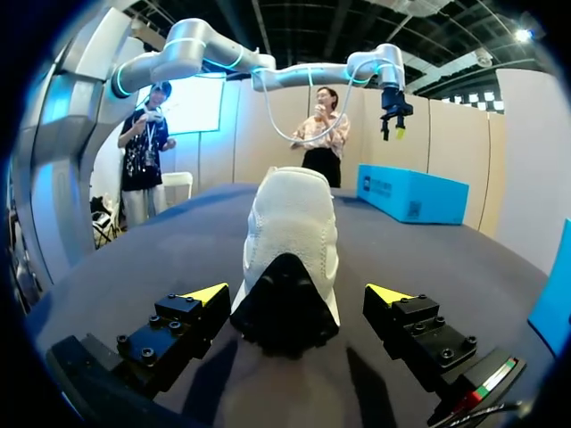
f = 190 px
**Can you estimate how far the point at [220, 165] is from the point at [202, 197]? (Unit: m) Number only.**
1.386

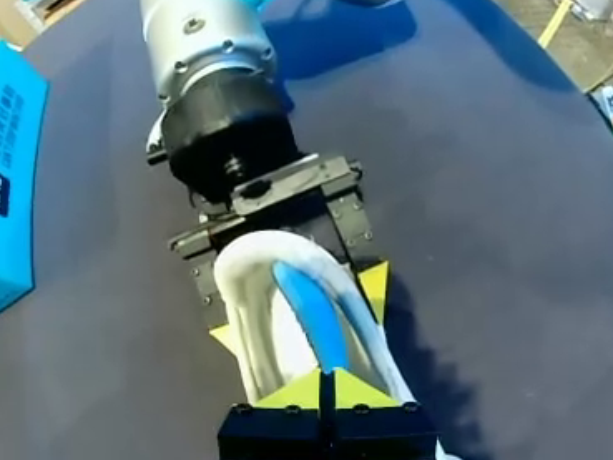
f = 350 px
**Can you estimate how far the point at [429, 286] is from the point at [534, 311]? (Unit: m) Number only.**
0.087

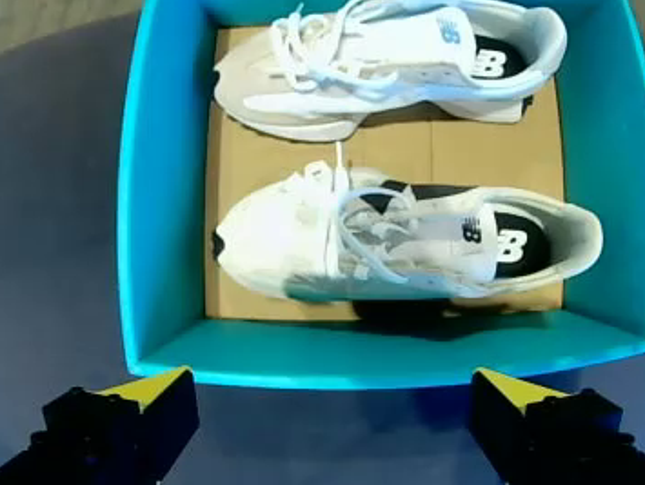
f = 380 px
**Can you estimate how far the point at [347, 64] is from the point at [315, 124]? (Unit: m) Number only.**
0.069

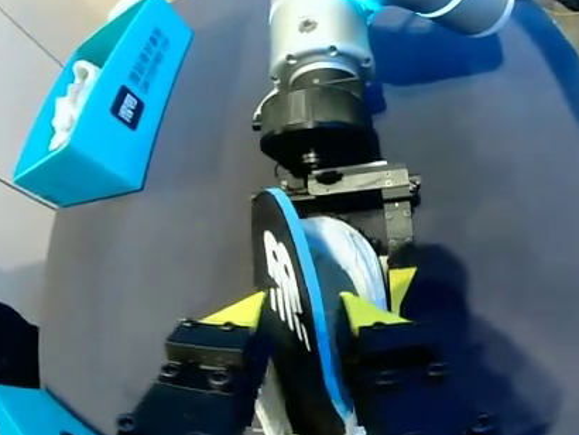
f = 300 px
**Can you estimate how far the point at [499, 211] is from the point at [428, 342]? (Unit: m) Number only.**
0.207

